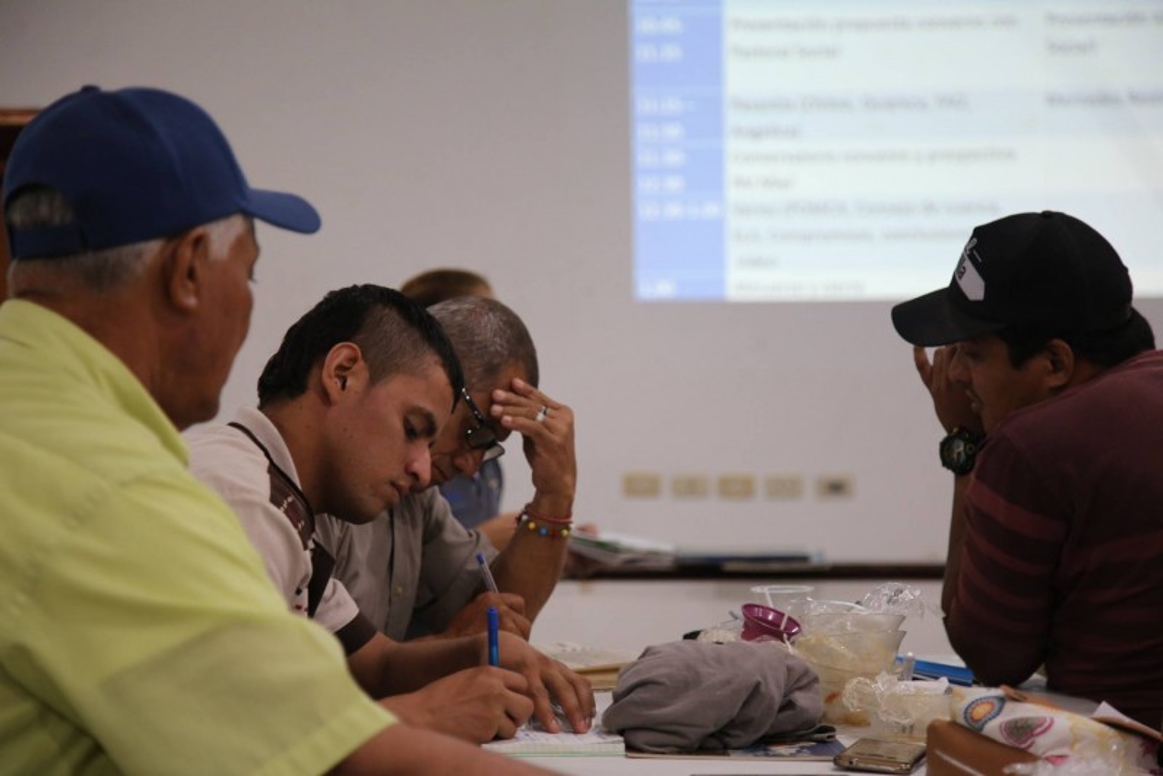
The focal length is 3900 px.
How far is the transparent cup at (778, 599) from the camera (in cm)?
459.0
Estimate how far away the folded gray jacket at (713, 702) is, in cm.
422.5
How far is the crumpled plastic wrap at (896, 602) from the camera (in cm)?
449.7
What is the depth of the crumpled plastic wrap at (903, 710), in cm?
427.3
